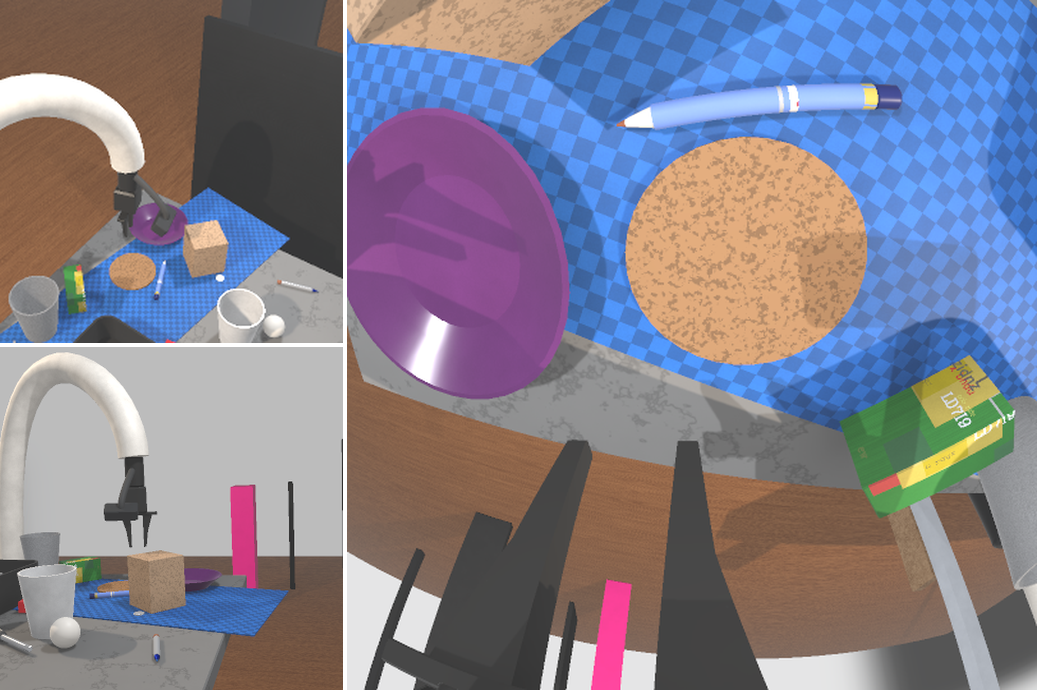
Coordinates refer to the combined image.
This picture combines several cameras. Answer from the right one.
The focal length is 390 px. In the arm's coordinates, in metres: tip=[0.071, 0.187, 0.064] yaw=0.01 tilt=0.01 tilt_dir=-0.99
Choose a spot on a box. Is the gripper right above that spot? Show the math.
Box: at (929, 436)
Going straight down, the gripper lands at: (663, 314)
Offset right in the picture ≈ 0.125 m
Offset up in the picture ≈ -0.053 m
Picture right, in the arm's axes = (cos(yaw), sin(yaw)) = (cos(0.01), sin(0.01)) = (1.000, 0.010)
Picture up, in the arm's axes = (-sin(yaw), cos(yaw)) = (-0.010, 1.000)
Move = offset right × picture right + offset up × picture up = 0.125 × (1.000, 0.010) + (-0.053) × (-0.010, 1.000) = (0.126, -0.052) m
New position = tip + move = (0.071, 0.187) + (0.126, -0.052) = (0.197, 0.135) m
Length of the move = √(0.126² + (-0.052)²) = 0.136 m
Lined up (within 0.02 m)? 0.136 ≥ 0.02, so no
